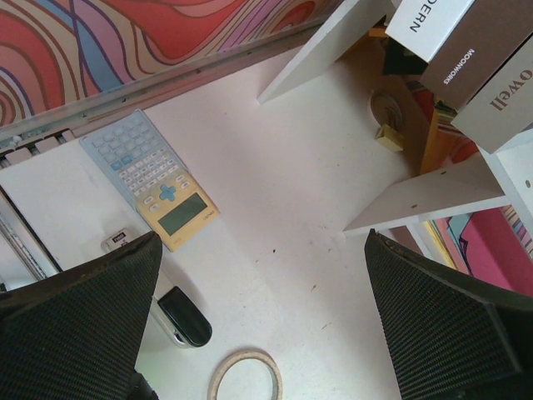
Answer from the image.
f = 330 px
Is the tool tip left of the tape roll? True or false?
False

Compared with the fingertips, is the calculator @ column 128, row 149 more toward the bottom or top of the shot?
Top

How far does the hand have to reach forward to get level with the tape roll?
2.6 centimetres

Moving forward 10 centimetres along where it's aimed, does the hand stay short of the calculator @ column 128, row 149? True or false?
True

